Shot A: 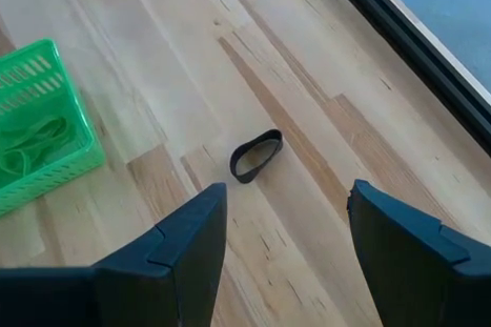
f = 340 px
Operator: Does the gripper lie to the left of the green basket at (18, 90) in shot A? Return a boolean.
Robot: False
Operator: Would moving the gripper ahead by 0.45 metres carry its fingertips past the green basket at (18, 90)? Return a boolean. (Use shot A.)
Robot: True
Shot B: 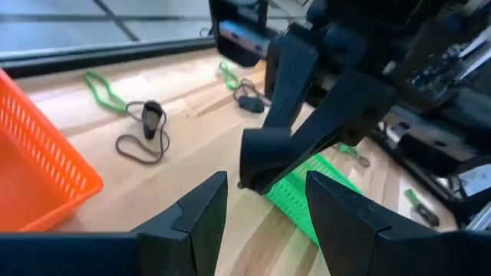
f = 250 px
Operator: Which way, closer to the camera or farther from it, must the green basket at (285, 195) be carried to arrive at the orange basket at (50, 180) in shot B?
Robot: closer
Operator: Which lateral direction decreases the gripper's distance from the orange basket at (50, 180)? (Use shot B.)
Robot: left
